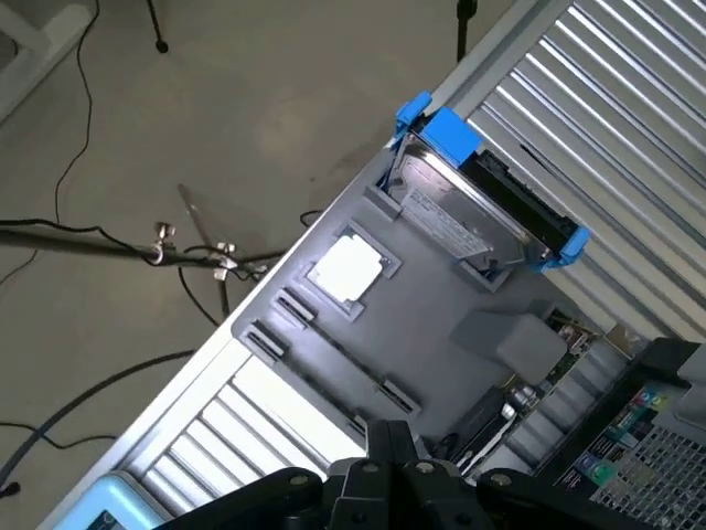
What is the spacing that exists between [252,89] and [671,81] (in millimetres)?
1115

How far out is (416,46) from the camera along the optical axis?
4.154 ft

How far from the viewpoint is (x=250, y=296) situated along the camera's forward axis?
0.37m

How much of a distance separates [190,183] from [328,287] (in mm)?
1033

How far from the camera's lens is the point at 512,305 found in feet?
1.19

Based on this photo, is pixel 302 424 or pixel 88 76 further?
pixel 88 76

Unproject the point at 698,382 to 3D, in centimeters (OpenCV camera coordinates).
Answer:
(23.8, 7.7, 29.5)

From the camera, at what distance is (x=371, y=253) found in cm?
35.1

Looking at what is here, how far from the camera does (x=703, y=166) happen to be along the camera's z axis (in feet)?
1.22

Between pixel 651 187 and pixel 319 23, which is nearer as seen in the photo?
pixel 651 187

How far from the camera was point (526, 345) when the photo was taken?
22.3 cm

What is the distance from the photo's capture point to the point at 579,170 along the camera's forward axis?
376 mm

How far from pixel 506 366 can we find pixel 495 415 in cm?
6.6

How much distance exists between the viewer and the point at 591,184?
0.38 meters

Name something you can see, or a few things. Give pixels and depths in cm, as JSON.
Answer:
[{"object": "silver processor chip", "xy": [351, 268], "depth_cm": 34.9}, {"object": "blue caddy", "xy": [450, 136], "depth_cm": 21.3}]

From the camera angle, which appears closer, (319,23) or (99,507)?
(99,507)

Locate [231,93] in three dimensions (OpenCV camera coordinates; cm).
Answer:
(-35.4, -51.7, 126.3)

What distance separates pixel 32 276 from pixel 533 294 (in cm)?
138.3
